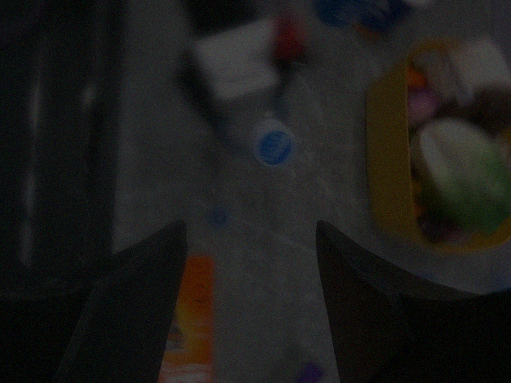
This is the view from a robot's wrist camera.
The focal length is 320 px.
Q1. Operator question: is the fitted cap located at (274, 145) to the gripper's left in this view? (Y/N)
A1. N

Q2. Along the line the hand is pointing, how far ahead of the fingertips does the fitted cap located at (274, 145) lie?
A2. The fitted cap located at (274, 145) is 0.077 m ahead.

